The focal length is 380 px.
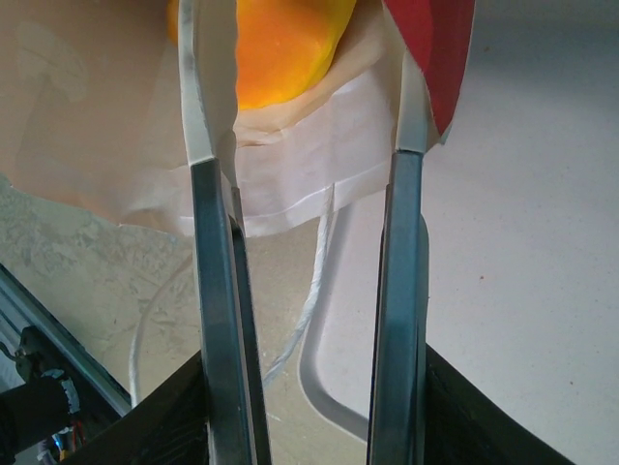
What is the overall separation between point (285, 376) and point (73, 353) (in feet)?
0.925

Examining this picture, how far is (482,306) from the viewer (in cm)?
21.4

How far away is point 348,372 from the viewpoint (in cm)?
25.8

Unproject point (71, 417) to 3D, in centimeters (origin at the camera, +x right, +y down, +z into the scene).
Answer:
(-25.8, 20.2, 40.6)

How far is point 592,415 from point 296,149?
0.211 meters

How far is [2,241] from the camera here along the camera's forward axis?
0.480 metres

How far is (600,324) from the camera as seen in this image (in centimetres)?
18.8

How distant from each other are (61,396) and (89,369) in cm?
3.6

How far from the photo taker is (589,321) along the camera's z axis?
0.624 feet

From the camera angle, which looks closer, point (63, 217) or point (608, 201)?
point (608, 201)

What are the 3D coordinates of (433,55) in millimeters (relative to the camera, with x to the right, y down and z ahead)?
(28, -39, 85)

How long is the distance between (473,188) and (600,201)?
0.059m

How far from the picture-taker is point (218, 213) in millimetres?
84

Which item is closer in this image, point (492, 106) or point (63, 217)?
point (492, 106)

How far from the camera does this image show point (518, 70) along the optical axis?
19.6 cm

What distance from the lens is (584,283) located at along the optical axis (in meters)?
0.190

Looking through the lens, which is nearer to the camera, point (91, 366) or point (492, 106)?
point (492, 106)

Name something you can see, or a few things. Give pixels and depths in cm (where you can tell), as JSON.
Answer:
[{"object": "thin white bag handle", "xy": [314, 290], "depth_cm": 26.3}, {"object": "orange fake bread", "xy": [280, 48]}]
